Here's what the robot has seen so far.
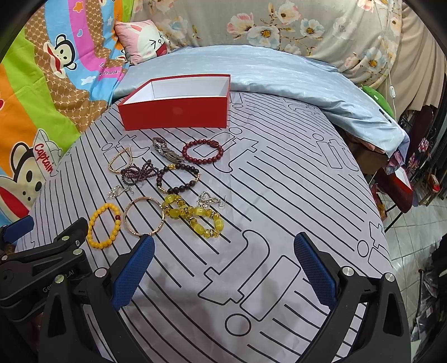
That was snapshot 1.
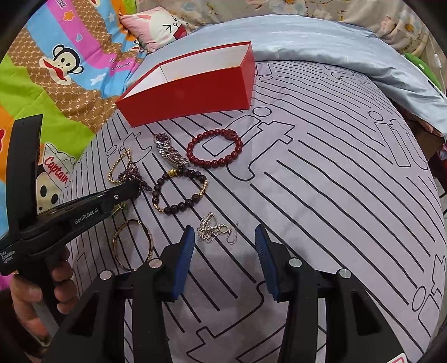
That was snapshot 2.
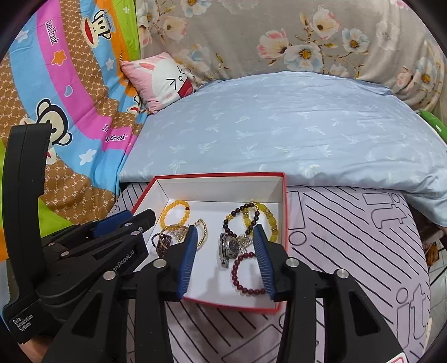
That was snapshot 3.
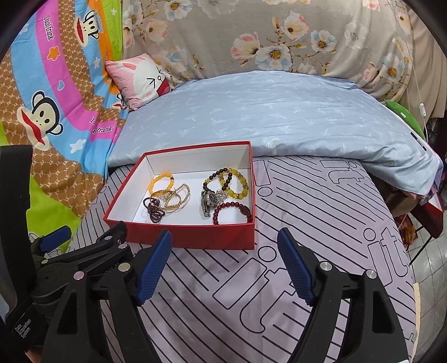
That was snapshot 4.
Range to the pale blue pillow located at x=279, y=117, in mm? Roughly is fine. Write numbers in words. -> four hundred forty-six millimetres
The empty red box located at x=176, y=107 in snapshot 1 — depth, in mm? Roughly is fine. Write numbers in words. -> two hundred eighty-eight millimetres
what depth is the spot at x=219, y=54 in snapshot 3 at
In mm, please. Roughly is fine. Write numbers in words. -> seven hundred fifty-nine millimetres
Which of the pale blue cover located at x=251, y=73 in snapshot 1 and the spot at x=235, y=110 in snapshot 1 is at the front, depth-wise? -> the spot at x=235, y=110 in snapshot 1
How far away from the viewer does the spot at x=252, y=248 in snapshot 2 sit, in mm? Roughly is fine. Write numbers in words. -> one hundred thirty-two millimetres
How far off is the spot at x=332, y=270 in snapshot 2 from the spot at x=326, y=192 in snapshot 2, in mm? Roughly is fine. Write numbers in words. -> sixty-nine millimetres
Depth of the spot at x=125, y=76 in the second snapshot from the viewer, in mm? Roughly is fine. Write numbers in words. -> four hundred thirty millimetres
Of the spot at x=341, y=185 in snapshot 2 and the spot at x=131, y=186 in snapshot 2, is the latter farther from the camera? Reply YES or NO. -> YES
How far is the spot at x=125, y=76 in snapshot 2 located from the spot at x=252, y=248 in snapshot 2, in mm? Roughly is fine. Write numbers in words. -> six hundred thirty-six millimetres
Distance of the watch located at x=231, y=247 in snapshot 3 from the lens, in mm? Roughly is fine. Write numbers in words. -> two hundred twenty-seven millimetres
